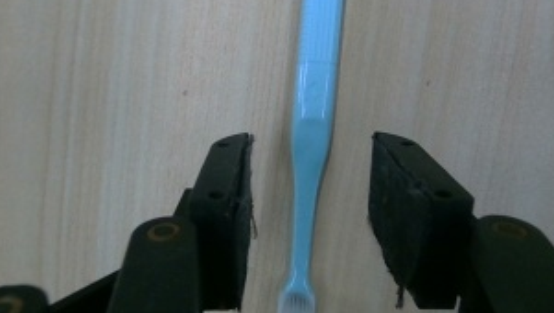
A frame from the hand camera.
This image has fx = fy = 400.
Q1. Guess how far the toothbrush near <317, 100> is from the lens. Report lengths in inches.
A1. 5.2 in

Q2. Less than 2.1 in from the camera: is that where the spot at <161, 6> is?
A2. No

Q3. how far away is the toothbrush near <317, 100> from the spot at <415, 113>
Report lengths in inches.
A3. 1.3 in

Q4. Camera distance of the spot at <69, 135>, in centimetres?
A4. 13.8 cm

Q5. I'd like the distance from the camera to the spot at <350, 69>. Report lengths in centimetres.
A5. 12.9 cm

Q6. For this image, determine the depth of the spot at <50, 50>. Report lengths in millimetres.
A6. 135 mm

